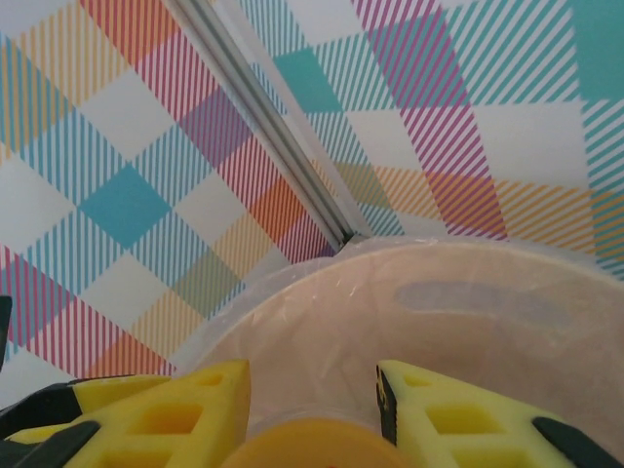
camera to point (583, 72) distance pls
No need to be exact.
26 cm or so.
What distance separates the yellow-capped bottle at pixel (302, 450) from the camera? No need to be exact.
The depth is 6 cm.
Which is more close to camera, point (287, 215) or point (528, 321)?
That's point (528, 321).
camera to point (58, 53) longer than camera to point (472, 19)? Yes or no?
yes
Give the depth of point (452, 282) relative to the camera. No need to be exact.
Depth: 20 cm.
